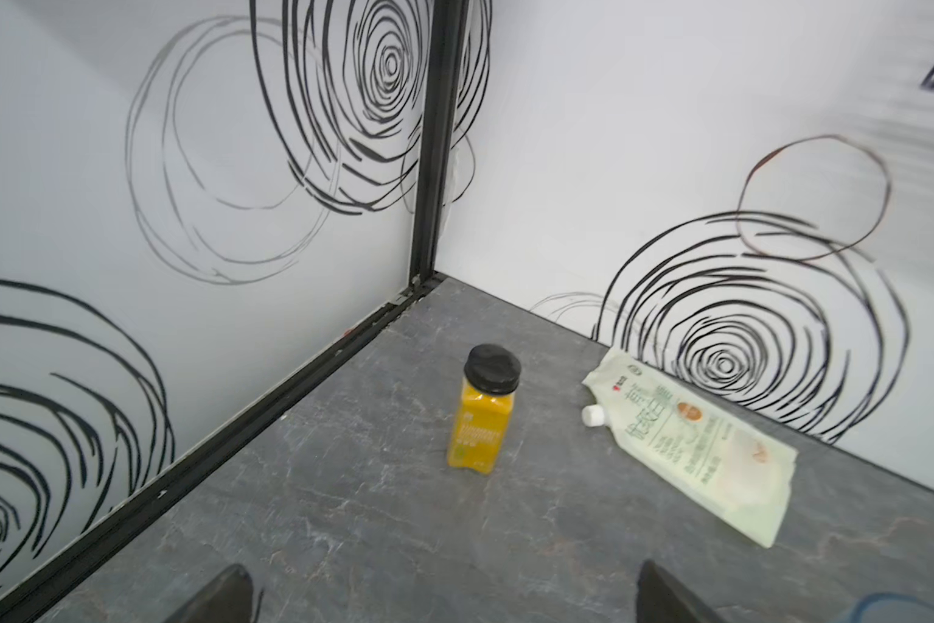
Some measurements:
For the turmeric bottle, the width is thirty-nine millimetres.
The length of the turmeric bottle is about one hundred six millimetres.
